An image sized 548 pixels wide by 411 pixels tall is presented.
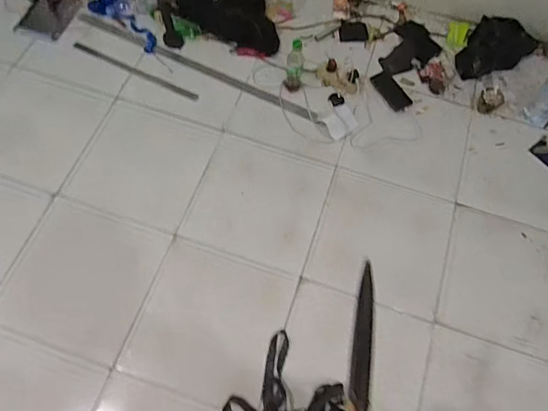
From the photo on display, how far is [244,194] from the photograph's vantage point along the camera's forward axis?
134.9 cm

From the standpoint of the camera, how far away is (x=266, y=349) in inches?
45.87

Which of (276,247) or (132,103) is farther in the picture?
(132,103)

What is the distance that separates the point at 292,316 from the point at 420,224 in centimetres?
49.0

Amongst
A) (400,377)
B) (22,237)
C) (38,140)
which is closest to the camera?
(400,377)

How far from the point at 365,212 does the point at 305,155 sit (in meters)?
0.266

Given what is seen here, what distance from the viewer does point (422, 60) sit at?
1.545m

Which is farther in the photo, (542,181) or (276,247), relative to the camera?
(542,181)

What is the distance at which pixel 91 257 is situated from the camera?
4.126 ft

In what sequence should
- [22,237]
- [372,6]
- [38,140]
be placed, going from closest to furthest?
1. [22,237]
2. [38,140]
3. [372,6]

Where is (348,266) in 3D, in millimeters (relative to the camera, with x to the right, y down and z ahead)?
(222, 181, 1282)

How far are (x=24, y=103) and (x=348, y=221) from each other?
1.088m

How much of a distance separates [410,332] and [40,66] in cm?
149.2

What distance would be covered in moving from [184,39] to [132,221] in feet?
2.329

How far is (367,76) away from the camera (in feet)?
5.044

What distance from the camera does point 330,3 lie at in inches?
64.16

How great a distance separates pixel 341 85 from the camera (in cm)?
149.0

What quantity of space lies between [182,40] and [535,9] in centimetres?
127.0

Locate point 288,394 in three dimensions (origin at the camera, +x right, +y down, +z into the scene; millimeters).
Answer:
(37, 493, 1118)

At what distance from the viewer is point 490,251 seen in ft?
4.242

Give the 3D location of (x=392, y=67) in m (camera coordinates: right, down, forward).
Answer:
(0.427, -0.496, 1.545)

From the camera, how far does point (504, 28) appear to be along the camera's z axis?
1538 mm

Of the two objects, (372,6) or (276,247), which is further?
(372,6)
